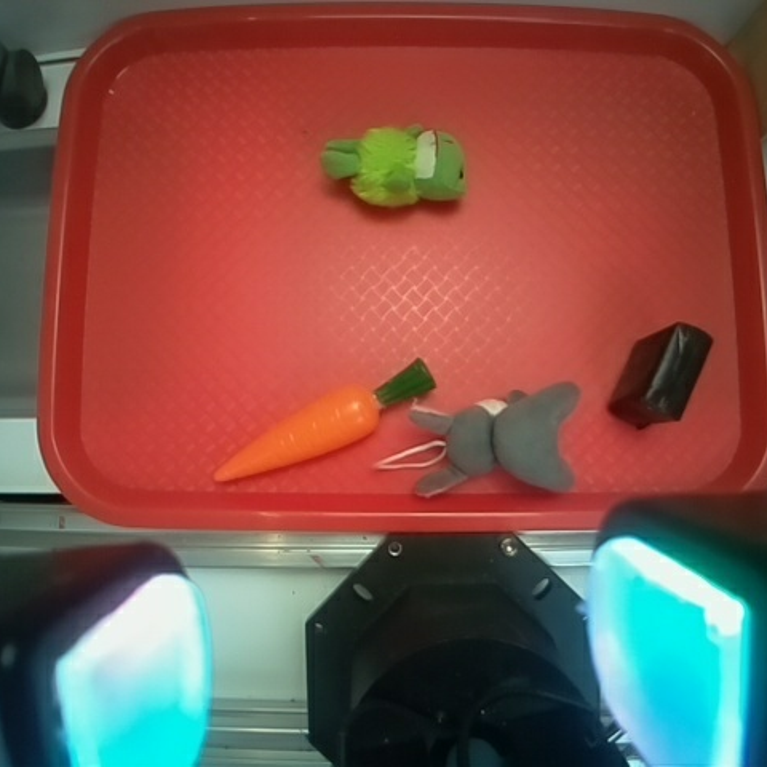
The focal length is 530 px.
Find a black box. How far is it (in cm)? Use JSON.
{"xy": [659, 374], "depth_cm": 25.3}
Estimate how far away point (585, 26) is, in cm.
30.1
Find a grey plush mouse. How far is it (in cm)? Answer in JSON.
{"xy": [502, 441], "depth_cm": 25.0}
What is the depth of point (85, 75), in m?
0.290
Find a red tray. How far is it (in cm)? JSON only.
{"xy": [400, 494], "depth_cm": 28.7}
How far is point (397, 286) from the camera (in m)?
0.298
